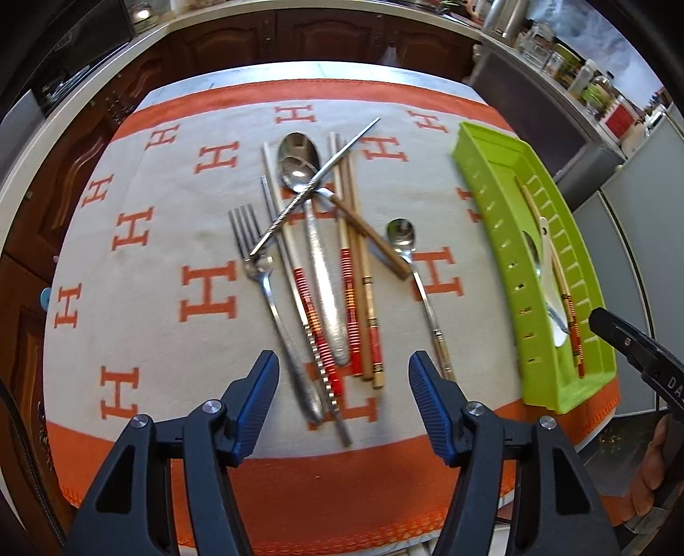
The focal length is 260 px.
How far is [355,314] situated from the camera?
17.9cm

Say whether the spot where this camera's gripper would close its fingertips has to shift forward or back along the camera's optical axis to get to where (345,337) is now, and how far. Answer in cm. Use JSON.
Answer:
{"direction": "forward", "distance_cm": 4.5}

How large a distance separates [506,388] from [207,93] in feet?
1.695

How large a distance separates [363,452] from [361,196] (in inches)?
7.97

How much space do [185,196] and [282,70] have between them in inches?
12.15

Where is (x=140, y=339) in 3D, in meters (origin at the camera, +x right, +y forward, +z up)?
(-0.153, 0.156, -0.037)

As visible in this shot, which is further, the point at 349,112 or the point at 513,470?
the point at 349,112

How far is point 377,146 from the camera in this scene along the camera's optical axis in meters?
0.251

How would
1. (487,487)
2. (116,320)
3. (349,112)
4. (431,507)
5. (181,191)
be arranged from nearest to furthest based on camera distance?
(487,487)
(431,507)
(116,320)
(181,191)
(349,112)

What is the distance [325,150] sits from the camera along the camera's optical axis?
24.0 cm

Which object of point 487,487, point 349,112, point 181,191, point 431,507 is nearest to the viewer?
point 487,487

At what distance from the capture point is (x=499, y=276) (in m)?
0.209

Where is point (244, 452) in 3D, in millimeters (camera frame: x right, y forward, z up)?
(-30, 68, -51)

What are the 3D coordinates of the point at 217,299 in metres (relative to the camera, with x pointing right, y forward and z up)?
(-0.088, 0.175, -0.007)

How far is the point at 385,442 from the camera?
6.01 inches

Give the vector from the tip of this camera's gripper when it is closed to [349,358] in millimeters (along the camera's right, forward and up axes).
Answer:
(7, 41, -10)

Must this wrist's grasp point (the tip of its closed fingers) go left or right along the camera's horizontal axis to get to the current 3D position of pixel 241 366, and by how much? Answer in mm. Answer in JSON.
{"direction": "left", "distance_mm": 65}

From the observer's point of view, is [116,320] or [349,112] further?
[349,112]

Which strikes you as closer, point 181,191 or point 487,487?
point 487,487

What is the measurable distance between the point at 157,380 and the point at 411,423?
182 mm

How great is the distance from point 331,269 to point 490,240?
156 millimetres

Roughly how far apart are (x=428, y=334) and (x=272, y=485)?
0.153 meters

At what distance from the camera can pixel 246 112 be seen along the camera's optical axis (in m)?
0.258

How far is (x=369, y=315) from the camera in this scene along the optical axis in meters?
0.179

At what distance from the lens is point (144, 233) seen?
187 millimetres

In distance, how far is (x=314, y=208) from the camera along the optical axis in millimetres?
211

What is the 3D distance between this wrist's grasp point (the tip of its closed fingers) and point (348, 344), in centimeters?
4.4
